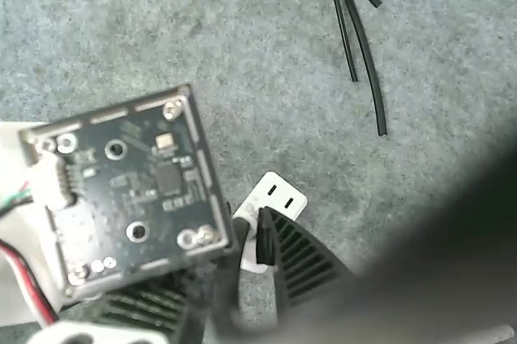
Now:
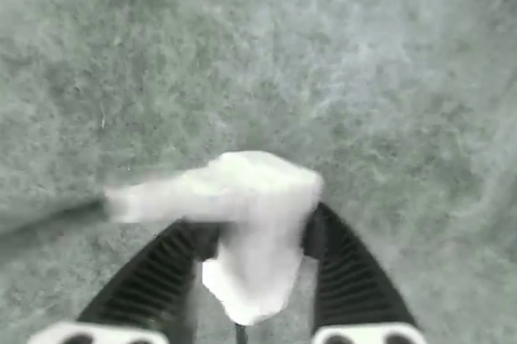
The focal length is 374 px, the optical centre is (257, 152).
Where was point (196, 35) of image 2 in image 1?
[209, 115]
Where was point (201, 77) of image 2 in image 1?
[209, 135]
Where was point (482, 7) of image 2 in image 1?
[348, 117]
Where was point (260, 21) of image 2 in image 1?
[242, 112]
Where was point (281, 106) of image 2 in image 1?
[248, 154]
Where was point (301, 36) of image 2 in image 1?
[261, 121]
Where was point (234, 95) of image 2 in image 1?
[225, 146]
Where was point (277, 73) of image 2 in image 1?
[248, 137]
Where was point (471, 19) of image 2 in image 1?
[343, 122]
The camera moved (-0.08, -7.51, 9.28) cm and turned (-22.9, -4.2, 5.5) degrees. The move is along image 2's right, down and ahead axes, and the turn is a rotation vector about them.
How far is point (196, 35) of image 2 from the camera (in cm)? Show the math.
Match in image 1: (209, 115)
Lens distortion: small
Without the rotation = (209, 115) rotated by (22.9, 4.2, -5.5) degrees = (221, -46)
Disparity in y = -46 - 35 = -81 px
Pixels from centre = -46 - 152 = -198 px
Depth = (focal length * move down - pixels from centre * move ahead) / disparity = (374 * (-7.51) - (-198) * 9.28) / (-81) = (-2808.74 - (-1837.44)) / (-81) = -971.3 / (-81) = 12.0 cm
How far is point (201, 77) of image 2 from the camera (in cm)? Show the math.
Match in image 1: (209, 135)
Lens distortion: small
Without the rotation = (209, 135) rotated by (22.9, 4.2, -5.5) degrees = (224, -21)
Disparity in y = -21 - 77 = -98 px
Pixels from centre = -21 - 152 = -173 px
Depth = (focal length * move down - pixels from centre * move ahead) / disparity = (374 * (-7.51) - (-173) * 9.28) / (-98) = (-2808.74 - (-1605.44)) / (-98) = -1203.3 / (-98) = 12.3 cm
